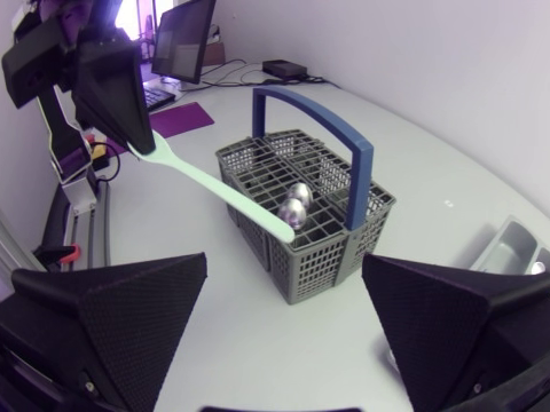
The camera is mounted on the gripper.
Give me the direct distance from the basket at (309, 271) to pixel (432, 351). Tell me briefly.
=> That's roughly 218 mm.
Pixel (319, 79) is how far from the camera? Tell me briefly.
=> Roughly 1046 mm from the viewpoint.
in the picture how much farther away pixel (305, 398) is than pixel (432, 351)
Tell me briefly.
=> It's 173 mm farther away.
